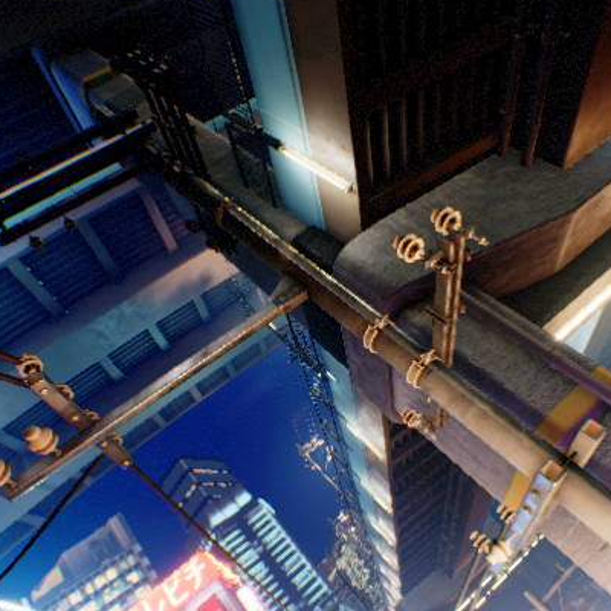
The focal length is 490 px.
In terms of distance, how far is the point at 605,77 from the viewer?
8.11 m

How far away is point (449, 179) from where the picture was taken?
9681mm

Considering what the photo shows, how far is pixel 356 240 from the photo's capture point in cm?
851

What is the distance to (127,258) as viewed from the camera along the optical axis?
23724mm

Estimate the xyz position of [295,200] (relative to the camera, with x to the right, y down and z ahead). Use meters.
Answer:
(-0.16, -2.01, 10.10)

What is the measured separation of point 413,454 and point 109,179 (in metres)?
15.5

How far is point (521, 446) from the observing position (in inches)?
92.4

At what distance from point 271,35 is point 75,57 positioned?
1344 cm

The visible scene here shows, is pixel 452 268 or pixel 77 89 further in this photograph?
pixel 77 89

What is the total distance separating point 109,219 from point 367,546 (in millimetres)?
23730

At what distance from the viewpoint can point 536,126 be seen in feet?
27.8

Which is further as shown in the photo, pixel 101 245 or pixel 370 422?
pixel 101 245

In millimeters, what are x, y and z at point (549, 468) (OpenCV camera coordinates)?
(1133, 757, 2122)

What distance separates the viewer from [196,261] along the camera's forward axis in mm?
24220

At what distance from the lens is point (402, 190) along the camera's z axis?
8.73 metres

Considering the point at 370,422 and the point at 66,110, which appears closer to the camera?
the point at 370,422

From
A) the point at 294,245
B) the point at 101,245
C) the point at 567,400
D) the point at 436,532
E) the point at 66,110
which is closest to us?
the point at 567,400

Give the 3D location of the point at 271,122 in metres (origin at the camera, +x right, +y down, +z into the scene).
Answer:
(-0.57, -3.14, 9.17)

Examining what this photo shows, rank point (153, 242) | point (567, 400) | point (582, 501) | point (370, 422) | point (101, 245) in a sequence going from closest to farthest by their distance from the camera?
point (582, 501), point (567, 400), point (370, 422), point (101, 245), point (153, 242)

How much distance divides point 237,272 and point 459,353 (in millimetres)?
19961

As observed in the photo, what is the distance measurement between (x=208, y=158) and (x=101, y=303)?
13.0 meters

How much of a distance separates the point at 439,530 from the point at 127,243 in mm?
22885

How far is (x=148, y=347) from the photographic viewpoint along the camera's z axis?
27048mm
